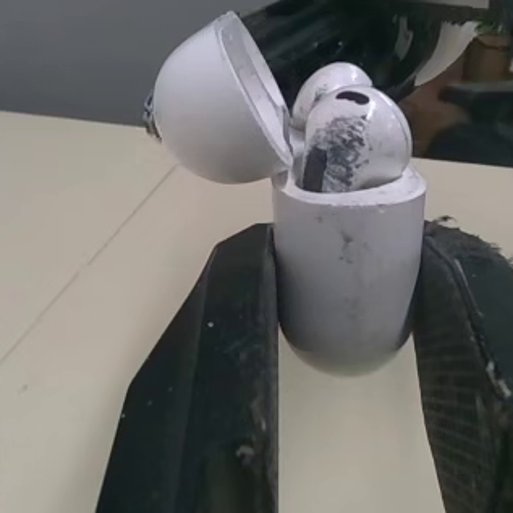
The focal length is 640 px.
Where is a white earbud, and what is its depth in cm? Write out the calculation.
Location: (358, 131)
Opposite edges: (305, 139), (410, 139)
Apparent span = 410 − 305 = 105 px
Physical span ≈ 1.3 cm
Depth = focal length × physical span ÷ apparent span = 640 × 1.3 ÷ 105 = 7.9 cm
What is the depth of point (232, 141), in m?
0.089
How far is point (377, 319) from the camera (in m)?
0.081
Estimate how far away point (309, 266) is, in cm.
8.1
